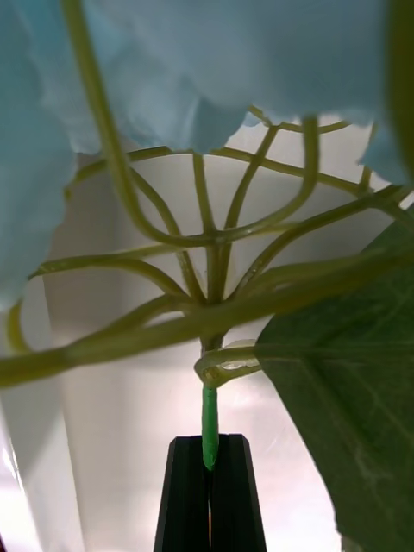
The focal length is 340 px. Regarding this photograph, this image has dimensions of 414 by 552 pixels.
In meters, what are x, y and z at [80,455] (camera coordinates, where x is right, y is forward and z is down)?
(-0.054, 0.148, 0.079)

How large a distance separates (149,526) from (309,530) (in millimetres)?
81

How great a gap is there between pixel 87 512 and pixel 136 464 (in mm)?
49

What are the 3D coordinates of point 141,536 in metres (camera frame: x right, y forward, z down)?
(-0.032, 0.177, 0.138)

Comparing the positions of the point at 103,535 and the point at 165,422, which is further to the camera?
the point at 103,535

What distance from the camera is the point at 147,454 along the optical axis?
146mm

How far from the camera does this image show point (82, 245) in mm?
101

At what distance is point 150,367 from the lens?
123 mm

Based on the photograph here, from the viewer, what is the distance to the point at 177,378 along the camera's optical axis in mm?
125

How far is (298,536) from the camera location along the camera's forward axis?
0.172 meters

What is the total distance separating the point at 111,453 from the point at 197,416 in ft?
0.145

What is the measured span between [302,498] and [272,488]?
1.6 centimetres

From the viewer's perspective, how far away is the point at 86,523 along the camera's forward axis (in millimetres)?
172

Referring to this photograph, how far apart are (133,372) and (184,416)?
29 millimetres

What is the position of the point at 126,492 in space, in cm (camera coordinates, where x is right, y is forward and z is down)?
(-3.6, 15.9, 10.2)

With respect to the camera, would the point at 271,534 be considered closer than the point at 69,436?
No

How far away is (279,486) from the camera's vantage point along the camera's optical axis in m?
0.153

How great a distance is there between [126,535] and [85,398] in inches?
3.99

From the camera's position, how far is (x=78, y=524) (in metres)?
0.159

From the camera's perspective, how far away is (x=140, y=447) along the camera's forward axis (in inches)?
5.65
